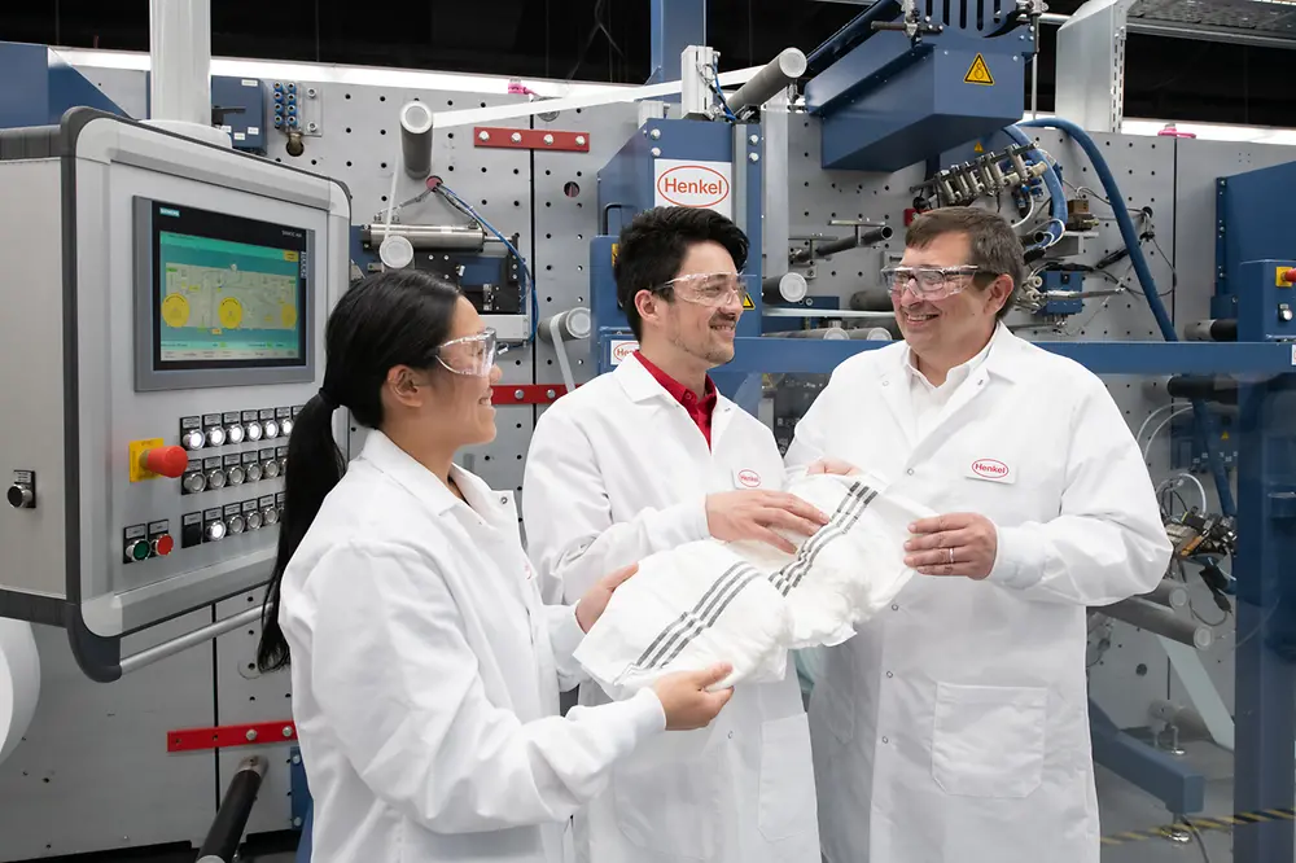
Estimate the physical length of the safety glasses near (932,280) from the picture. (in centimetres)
About 17.5 cm, I think.

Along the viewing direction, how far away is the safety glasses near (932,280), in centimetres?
About 191.9 cm.

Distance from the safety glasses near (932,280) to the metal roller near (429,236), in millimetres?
~1186 mm

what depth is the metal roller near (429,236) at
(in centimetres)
268.0 cm, roughly.

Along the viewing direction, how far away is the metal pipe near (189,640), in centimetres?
I'd estimate 196.6 cm.

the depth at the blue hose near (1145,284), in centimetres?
Roughly 318.6 cm.

